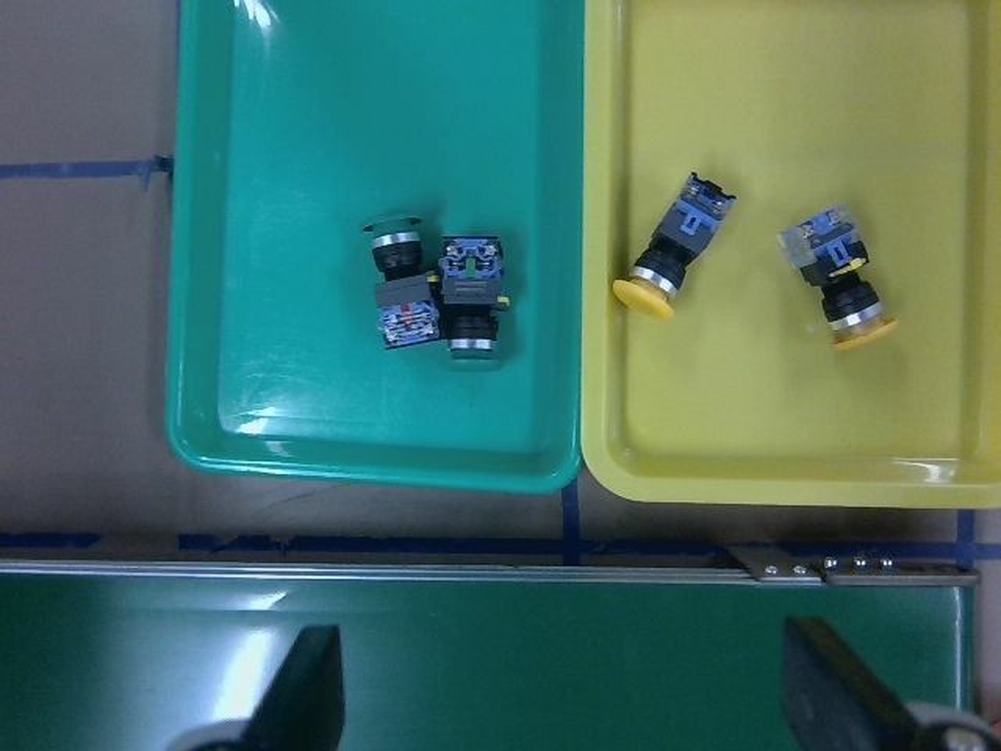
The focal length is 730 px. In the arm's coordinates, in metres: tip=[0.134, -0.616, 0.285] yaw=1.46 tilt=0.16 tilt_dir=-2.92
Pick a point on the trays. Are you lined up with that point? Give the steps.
Trays: at (712, 404)
Spot straight below the gripper: (551, 492)
Error right in the picture ~ 0.098 m
Error up in the picture ~ 0.048 m
Picture right, in the arm's axes = (cos(yaw), sin(yaw)) = (cos(1.46), sin(1.46)) = (0.111, 0.994)
Picture up, in the arm's axes = (-sin(yaw), cos(yaw)) = (-0.994, 0.111)
Move = error right * picture right + error up * picture up = 0.098 * (0.111, 0.994) + 0.048 * (-0.994, 0.111) = (-0.037, 0.103) m
Target = tip + move = (0.134, -0.616) + (-0.037, 0.103) = (0.097, -0.513) m
Distance to move = sqrt((-0.037)**2 + 0.103**2) = 0.109 m
Lined up (within 0.02 m)? 0.109 >= 0.02, so no
